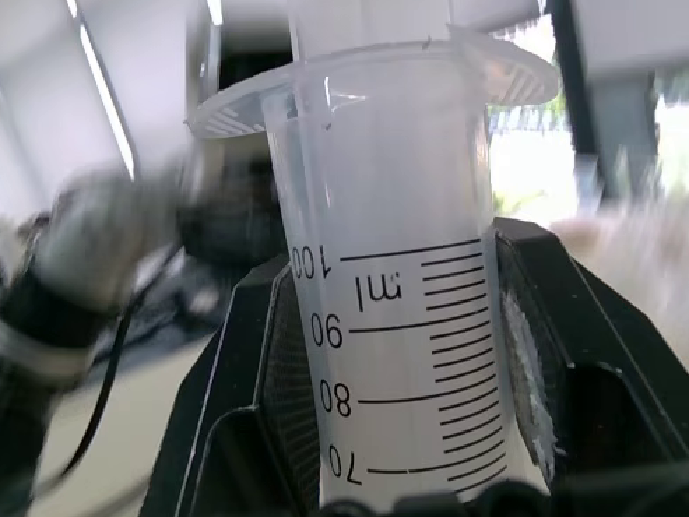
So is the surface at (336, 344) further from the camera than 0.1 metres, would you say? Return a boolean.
false
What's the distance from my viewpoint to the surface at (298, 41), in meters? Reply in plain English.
About 0.087 metres.
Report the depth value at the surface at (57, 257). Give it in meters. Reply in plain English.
It's about 0.287 metres away.
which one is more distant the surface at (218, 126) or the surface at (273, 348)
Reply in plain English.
The surface at (218, 126) is the more distant one.
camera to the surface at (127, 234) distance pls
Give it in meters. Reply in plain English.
Its depth is about 0.285 metres.
